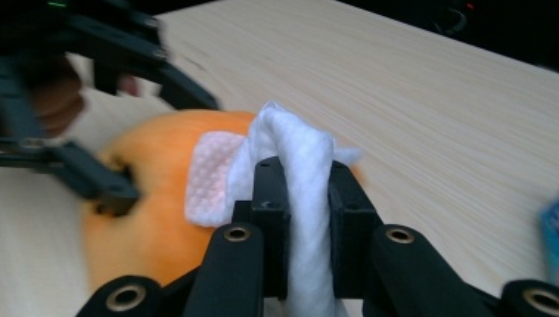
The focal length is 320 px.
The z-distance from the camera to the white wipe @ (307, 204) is 8.4 centimeters.
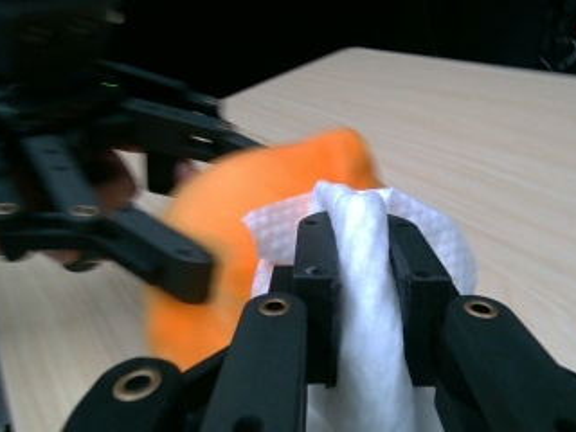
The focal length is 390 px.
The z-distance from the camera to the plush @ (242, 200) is 13.8 centimeters.
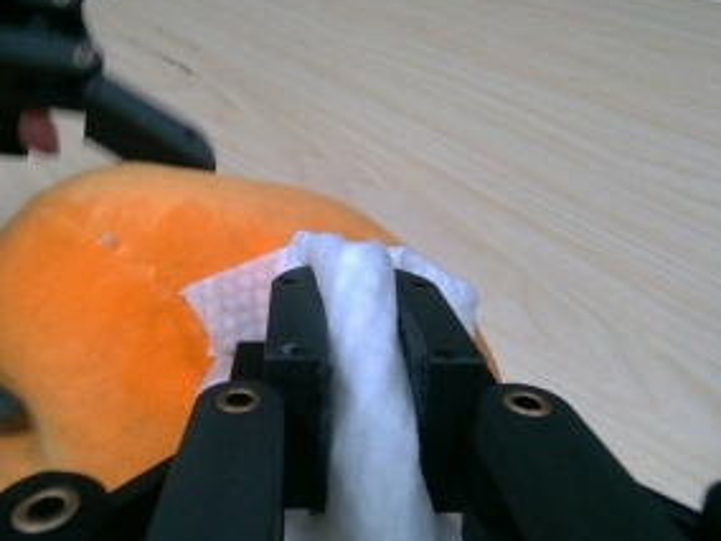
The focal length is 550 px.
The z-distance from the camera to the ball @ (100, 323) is 9.4 centimeters.
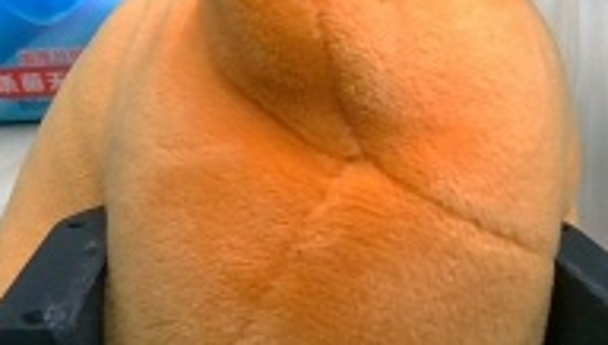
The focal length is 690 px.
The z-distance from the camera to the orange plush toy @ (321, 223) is 7.3 centimeters.
